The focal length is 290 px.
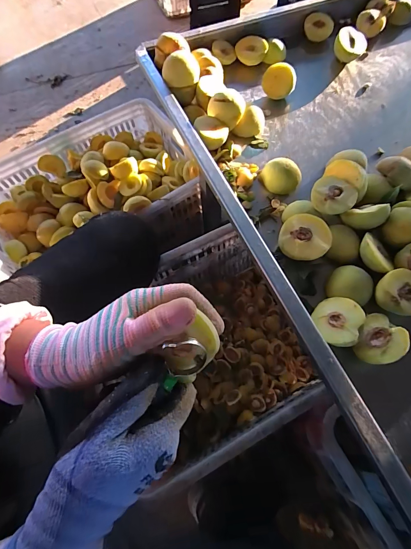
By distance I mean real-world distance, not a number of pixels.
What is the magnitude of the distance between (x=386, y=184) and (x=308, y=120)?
208 millimetres

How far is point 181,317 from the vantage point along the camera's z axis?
0.694ft

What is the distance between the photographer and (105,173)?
67.7 cm

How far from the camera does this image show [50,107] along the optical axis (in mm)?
1225

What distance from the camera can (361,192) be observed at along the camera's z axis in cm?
42.5

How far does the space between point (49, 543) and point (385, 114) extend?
74.6 centimetres

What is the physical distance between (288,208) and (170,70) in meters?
0.338

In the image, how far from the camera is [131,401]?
0.662 ft

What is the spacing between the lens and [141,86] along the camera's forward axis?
4.105ft

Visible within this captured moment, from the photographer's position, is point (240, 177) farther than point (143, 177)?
No

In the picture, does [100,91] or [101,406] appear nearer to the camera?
[101,406]

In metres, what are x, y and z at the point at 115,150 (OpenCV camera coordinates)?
(-0.221, -0.308, 0.723)

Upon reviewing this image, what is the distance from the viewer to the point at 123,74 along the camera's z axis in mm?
1303

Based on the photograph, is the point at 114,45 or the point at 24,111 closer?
the point at 24,111

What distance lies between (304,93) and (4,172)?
0.733m

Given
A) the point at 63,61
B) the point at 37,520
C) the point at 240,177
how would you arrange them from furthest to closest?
the point at 63,61 > the point at 240,177 > the point at 37,520

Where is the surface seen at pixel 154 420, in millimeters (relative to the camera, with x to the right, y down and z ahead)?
(-36, 104, 210)

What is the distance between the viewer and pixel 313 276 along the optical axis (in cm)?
41.2

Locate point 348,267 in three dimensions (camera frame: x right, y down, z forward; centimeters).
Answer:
(19.6, -0.9, 39.5)

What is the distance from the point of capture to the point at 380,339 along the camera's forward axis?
1.129ft

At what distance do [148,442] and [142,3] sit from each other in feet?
6.730

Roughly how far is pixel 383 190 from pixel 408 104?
258 millimetres

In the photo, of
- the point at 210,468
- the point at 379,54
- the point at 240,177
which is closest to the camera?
the point at 210,468
